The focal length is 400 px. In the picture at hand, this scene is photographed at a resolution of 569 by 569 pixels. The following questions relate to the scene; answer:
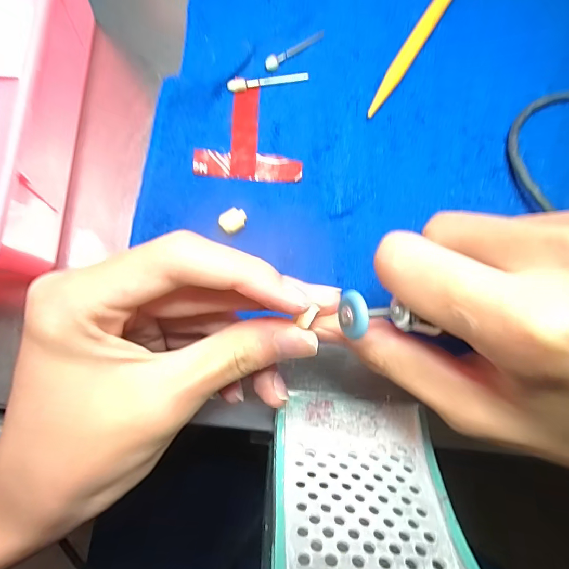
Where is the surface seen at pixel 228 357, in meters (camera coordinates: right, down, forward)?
(-0.020, 0.026, 0.142)

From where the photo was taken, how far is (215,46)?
0.229 metres

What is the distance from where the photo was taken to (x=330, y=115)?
22.7 centimetres

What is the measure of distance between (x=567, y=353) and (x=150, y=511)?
12.36 inches

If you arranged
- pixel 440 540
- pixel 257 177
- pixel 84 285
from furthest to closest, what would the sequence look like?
1. pixel 257 177
2. pixel 440 540
3. pixel 84 285

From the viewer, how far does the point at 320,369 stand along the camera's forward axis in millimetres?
206

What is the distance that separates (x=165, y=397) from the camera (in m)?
0.136

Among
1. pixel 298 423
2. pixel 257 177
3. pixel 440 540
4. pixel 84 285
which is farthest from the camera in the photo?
pixel 257 177

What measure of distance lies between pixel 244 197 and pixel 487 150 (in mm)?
143

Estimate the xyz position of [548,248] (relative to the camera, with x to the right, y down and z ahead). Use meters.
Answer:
(0.072, -0.010, 0.108)

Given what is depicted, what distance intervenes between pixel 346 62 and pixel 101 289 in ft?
0.638

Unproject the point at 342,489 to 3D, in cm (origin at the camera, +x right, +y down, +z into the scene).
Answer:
(2.5, 8.8, 16.9)

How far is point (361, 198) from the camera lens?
21.8cm

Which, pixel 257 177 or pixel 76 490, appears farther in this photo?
pixel 257 177

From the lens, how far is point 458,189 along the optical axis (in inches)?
8.81

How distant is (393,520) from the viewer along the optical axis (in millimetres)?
159

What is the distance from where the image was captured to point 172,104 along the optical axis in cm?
21.4

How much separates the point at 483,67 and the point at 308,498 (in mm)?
256

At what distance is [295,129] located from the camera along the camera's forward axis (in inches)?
8.85

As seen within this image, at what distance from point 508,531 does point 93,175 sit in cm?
33.9

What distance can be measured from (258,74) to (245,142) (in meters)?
0.042

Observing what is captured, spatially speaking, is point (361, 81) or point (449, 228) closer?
point (449, 228)

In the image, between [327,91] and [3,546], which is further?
[327,91]
